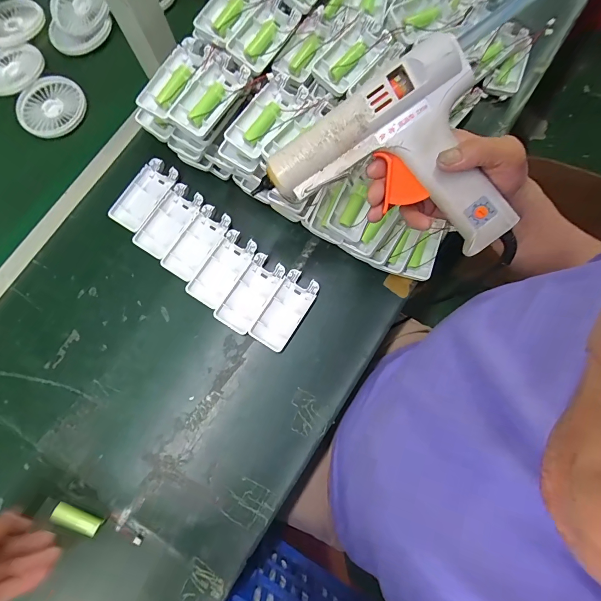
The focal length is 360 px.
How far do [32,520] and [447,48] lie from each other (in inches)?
22.65

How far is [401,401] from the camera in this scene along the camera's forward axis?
0.301m

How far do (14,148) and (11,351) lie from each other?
26.5cm

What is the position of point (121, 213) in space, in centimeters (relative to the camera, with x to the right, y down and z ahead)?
(-22.1, -10.8, 44.1)

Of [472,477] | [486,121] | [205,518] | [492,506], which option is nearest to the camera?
[492,506]

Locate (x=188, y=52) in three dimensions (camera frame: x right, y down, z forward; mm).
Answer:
(-121, -268, 384)

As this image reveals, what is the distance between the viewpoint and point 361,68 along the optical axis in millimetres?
389

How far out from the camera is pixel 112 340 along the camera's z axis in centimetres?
41.9

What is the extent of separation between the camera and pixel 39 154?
471 mm

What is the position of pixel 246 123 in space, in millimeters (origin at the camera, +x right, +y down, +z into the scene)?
(-57, -184, 371)

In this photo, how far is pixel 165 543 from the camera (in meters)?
0.382

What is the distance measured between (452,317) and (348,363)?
0.132 meters

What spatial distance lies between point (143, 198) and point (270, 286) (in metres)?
0.199

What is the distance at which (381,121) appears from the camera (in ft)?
0.915

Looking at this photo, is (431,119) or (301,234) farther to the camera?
(301,234)

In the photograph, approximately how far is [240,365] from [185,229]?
177mm

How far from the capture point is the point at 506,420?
0.216 metres

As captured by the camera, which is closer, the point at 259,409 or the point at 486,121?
the point at 259,409

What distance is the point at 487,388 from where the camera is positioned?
243 millimetres

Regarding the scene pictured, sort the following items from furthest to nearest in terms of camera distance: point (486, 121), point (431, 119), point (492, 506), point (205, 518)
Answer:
point (486, 121) > point (205, 518) > point (431, 119) > point (492, 506)

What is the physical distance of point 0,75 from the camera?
48.9 centimetres

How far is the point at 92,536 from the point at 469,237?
0.478m

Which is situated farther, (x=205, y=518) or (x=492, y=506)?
(x=205, y=518)
